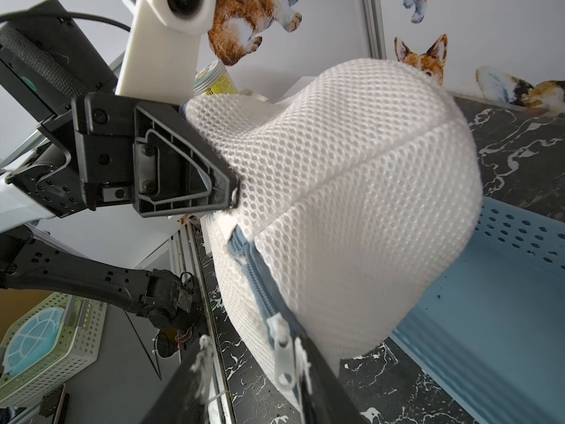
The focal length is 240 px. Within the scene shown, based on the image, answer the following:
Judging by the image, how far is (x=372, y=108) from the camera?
0.374 feet

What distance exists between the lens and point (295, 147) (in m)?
0.111

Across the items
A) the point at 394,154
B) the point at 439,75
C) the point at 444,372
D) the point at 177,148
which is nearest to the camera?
the point at 394,154

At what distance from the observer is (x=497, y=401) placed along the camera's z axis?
0.293 meters

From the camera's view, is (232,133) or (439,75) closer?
(232,133)

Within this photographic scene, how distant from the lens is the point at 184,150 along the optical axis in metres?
0.130

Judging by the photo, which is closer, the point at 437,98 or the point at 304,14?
the point at 437,98

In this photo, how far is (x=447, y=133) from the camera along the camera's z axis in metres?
0.108

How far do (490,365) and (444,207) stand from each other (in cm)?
31.2

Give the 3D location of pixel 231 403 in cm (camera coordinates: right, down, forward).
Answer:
(-8.8, 30.4, 39.2)

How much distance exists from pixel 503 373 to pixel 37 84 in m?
0.534

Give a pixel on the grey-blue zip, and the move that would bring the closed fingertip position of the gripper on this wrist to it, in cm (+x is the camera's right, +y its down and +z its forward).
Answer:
(252, 264), offset (-0.2, -3.1, 0.6)

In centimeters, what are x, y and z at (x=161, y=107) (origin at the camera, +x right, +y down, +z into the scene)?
(-7.9, -6.3, 14.5)

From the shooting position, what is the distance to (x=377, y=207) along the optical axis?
0.374 feet

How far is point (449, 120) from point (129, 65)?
6.90 inches

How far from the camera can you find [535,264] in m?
0.348

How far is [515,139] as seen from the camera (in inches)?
18.67
